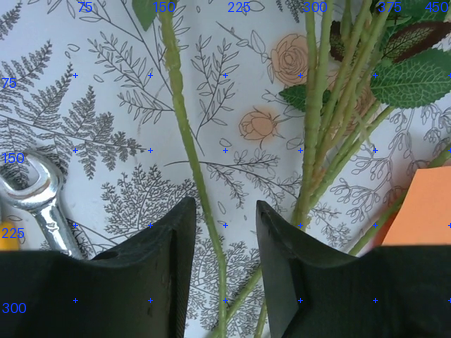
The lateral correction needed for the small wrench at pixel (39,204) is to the left.
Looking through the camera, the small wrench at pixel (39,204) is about 0.141 m away.
